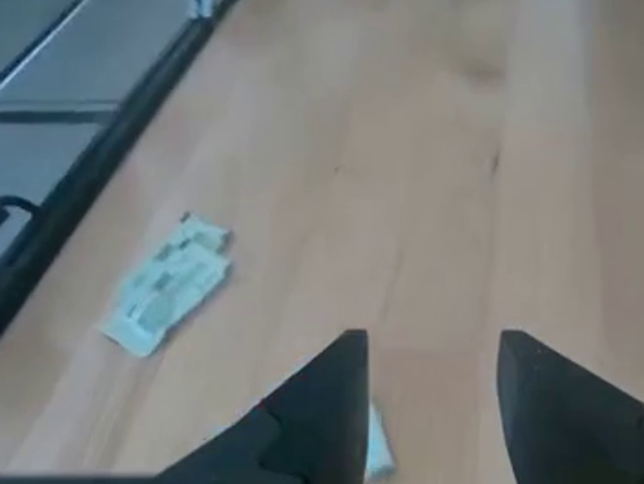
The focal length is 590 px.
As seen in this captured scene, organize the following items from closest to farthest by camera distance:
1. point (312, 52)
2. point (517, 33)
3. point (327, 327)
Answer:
point (327, 327)
point (517, 33)
point (312, 52)

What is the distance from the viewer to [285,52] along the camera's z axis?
1.477 ft

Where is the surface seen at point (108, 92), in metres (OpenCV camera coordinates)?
(-0.771, -0.544, 2.268)

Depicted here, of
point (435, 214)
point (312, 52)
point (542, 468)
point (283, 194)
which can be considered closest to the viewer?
point (542, 468)

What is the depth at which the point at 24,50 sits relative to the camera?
2663 millimetres

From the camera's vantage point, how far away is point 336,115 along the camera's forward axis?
0.379 metres

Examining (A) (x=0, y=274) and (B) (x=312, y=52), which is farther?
(B) (x=312, y=52)

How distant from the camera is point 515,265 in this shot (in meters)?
0.267

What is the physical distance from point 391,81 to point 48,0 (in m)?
3.150

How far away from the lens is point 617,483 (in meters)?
0.062

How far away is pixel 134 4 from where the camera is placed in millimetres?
2832

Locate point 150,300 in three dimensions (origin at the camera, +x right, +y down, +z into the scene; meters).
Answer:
(-0.082, 0.028, 0.295)

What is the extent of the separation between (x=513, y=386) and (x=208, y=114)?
34.9cm

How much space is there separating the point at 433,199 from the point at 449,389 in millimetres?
112

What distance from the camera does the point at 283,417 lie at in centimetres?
7.3

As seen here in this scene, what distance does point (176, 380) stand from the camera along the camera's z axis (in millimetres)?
263

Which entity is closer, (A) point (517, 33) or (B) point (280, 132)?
(B) point (280, 132)

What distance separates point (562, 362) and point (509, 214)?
0.696 feet

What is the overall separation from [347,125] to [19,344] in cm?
21.5

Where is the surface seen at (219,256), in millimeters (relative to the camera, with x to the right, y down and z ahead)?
(-51, 8, 306)

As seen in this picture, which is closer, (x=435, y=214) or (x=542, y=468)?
(x=542, y=468)

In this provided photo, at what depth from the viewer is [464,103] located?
362 mm

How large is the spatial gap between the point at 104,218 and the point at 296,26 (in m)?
0.223
